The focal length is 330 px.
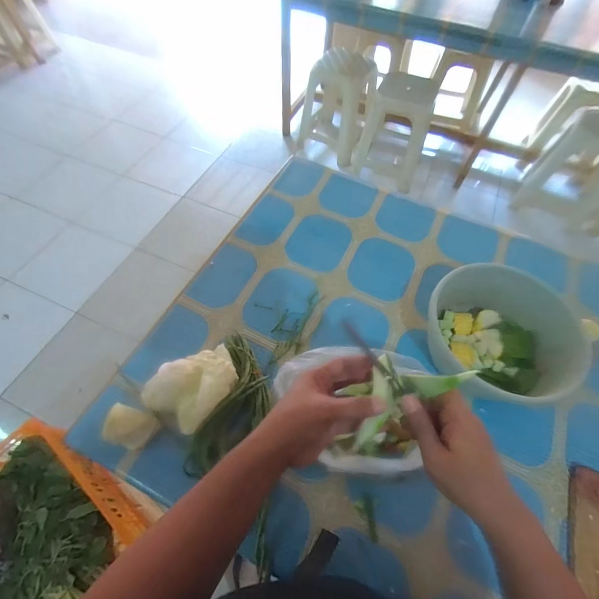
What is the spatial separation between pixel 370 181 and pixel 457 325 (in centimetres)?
159.1

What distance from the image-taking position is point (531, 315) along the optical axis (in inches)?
23.73

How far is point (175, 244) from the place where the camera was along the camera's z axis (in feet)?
5.53

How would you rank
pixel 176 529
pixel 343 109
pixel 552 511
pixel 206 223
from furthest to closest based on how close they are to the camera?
pixel 343 109 → pixel 206 223 → pixel 552 511 → pixel 176 529

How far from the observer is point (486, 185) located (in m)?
2.03

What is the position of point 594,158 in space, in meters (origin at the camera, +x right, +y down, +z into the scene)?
(1.623, -0.776, 1.835)

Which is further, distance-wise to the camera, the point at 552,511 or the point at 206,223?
the point at 206,223

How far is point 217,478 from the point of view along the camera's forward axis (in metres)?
0.28

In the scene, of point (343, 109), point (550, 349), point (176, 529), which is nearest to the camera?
point (176, 529)

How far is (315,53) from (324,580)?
258.1 cm

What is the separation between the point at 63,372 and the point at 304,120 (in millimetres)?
1930

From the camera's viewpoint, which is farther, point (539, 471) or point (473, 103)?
point (473, 103)

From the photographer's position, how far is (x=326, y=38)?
2126mm

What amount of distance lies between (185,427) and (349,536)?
28.8 centimetres

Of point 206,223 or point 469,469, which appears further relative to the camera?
point 206,223

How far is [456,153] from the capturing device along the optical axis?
7.237 feet

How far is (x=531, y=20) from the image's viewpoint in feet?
4.84

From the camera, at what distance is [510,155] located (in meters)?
2.24

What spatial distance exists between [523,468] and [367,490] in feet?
0.86

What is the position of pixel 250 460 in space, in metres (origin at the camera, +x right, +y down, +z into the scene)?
(-0.042, 0.139, 0.289)

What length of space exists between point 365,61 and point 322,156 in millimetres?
540

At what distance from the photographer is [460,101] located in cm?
223.5

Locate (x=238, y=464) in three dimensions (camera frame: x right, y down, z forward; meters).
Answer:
(-0.053, 0.142, 0.288)
